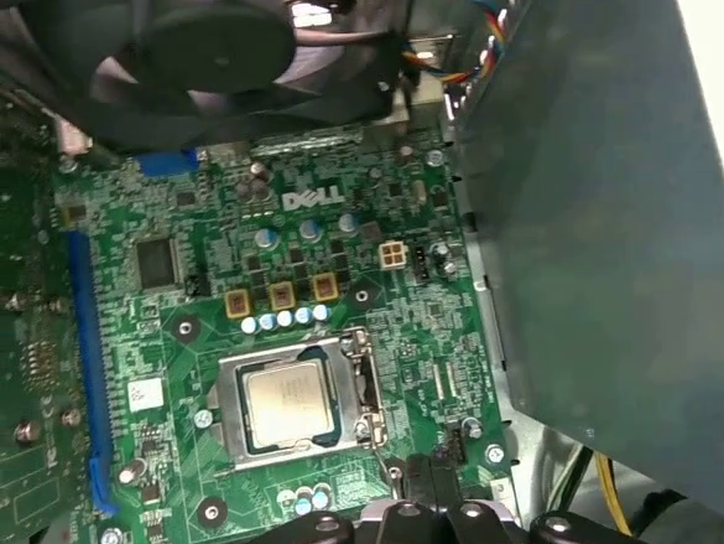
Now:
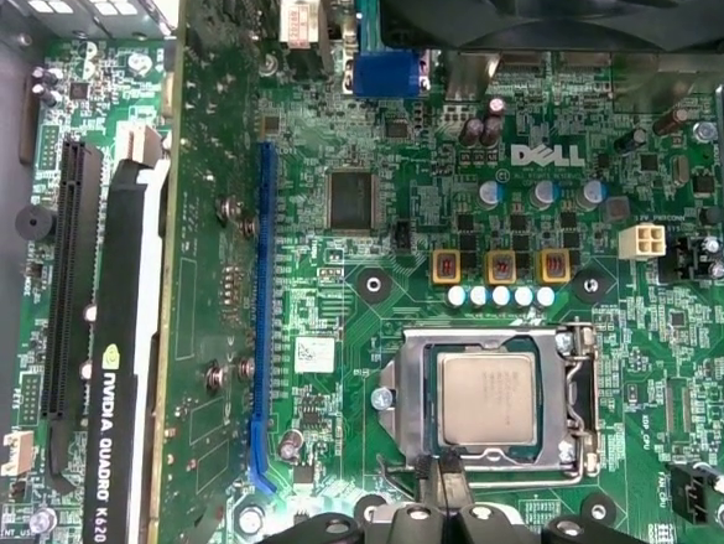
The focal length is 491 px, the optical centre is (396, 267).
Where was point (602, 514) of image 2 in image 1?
[397, 474]
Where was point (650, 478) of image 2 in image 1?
[431, 438]
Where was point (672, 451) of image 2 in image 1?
[445, 413]
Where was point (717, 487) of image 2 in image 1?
[471, 435]
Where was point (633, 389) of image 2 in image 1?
[407, 371]
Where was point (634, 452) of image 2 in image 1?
[415, 420]
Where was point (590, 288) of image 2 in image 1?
[362, 298]
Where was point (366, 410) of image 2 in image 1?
[195, 430]
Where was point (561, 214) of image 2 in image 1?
[330, 243]
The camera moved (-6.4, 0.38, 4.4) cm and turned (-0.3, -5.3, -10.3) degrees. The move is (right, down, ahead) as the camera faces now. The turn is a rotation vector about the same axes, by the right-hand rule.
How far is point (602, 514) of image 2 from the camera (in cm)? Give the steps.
Match in image 1: (397, 474)
Lens distortion: small
Corrected for the turn = (397, 474) rotated by (0.3, 5.3, 10.3) degrees = (405, 472)
Disparity in x = 405 - 602 = -197 px
Pixels from centre = 405 - 396 = 9 px
Depth = (focal length · move right - pixels from centre · move ahead) / disparity = (491 · (-6.4) - 9 · 4.4) / (-197) = (-3142.4 - 39.6) / (-197) = -3182 / (-197) = 16.2 cm
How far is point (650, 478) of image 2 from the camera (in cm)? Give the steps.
Match in image 1: (431, 438)
Lens distortion: small
Corrected for the turn = (431, 438) rotated by (0.3, 5.3, 10.3) degrees = (445, 444)
Disparity in x = 445 - 650 = -205 px
Pixels from centre = 445 - 396 = 49 px
Depth = (focal length · move right - pixels from centre · move ahead) / disparity = (491 · (-6.4) - 49 · 4.4) / (-205) = (-3142.4 - 215.6) / (-205) = -3358 / (-205) = 16.4 cm
